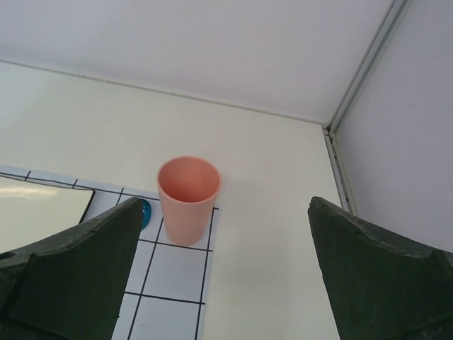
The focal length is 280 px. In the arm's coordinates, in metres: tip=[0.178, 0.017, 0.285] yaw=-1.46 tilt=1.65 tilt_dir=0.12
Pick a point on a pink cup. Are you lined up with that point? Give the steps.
Pink cup: pixel (189, 180)
Where the gripper would land if lowered vertically: (191, 334)
Offset right in the image: about -0.023 m
Offset up in the image: about 0.190 m
Image right, in the arm's axes = (cos(yaw), sin(yaw)) = (cos(-1.46), sin(-1.46)) = (0.111, -0.994)
Image up, in the arm's axes = (-sin(yaw), cos(yaw)) = (0.994, 0.111)
Move = offset right * image right + offset up * image up = -0.023 * (0.111, -0.994) + 0.190 * (0.994, 0.111) = (0.186, 0.044) m
Goal = tip + move = (0.178, 0.017) + (0.186, 0.044) = (0.364, 0.061) m
Distance to move = sqrt(0.186^2 + 0.044^2) = 0.191 m
Lined up (within 0.02 m)? 0.191 >= 0.02, so no
